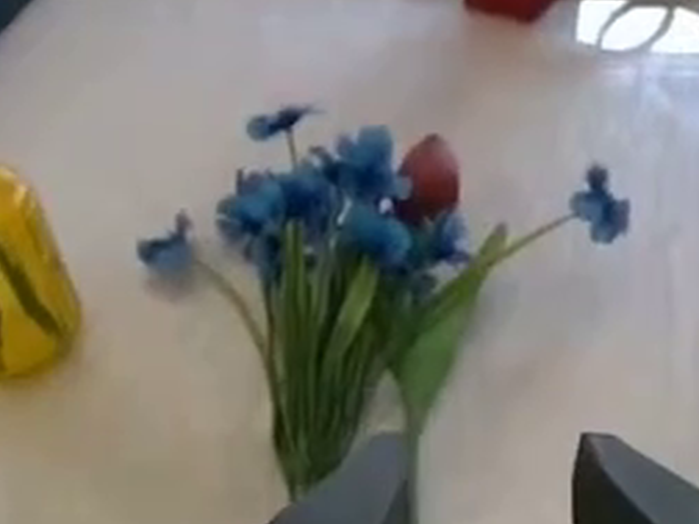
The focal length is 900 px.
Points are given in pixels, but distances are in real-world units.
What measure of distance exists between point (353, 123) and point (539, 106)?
107 millimetres

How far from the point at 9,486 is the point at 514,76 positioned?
1.179 feet

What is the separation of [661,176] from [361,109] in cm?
17.4

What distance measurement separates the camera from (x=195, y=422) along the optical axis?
367 millimetres

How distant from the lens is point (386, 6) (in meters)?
0.619

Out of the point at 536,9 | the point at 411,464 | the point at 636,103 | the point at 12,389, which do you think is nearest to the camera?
the point at 411,464

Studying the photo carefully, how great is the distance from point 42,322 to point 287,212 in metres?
0.113

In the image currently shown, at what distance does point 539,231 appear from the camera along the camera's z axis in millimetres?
438

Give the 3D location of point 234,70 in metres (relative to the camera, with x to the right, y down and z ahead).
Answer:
(-0.070, -0.118, 0.572)

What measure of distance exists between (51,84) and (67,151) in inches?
3.07

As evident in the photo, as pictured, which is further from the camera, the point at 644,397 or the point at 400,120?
the point at 400,120

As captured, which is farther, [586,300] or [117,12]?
[117,12]

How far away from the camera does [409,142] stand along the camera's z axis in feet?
1.642

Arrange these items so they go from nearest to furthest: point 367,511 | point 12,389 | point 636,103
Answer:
1. point 367,511
2. point 12,389
3. point 636,103

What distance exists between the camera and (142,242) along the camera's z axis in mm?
448

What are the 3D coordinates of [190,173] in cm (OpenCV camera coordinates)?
(-8.5, -4.7, 49.6)

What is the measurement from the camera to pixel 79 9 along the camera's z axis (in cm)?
64.8

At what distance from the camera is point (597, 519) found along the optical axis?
0.090m

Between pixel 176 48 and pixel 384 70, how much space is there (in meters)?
0.140

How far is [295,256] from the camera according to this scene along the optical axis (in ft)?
1.274

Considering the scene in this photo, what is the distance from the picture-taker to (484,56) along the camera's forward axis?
0.561 meters

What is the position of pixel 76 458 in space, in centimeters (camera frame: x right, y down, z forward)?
(-10.8, 7.8, 36.0)
